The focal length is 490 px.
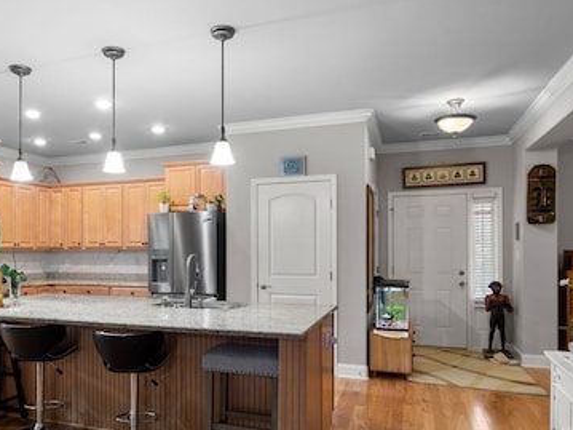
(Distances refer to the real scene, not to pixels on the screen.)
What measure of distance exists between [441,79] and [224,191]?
2592mm

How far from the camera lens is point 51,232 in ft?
22.3

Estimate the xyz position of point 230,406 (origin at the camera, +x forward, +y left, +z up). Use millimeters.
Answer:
(3116, 368, -1245)

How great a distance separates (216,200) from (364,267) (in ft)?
5.88

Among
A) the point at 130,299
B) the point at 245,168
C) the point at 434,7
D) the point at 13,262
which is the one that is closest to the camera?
the point at 434,7

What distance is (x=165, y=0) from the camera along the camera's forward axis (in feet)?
9.18

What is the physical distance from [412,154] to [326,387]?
13.7 ft

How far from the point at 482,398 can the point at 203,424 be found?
2.65 meters

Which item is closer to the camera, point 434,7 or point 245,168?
point 434,7

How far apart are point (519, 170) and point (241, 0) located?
4410mm

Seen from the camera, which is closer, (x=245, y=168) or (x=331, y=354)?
(x=331, y=354)

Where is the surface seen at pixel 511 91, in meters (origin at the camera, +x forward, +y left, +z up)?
(4.76, -1.98, 1.08)

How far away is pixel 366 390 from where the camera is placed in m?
4.66

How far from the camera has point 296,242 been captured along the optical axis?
17.2 feet

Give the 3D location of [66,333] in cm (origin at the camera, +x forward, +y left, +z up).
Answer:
(336, 159, -85)

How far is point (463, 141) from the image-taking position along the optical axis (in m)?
6.61

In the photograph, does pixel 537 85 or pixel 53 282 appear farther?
pixel 53 282

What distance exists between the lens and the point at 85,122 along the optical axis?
5226mm

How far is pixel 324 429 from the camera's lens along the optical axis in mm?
3391

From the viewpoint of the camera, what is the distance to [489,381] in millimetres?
5080

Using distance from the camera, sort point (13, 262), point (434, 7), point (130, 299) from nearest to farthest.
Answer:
1. point (434, 7)
2. point (130, 299)
3. point (13, 262)

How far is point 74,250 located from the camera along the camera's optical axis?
7145 millimetres

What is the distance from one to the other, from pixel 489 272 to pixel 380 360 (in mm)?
2284
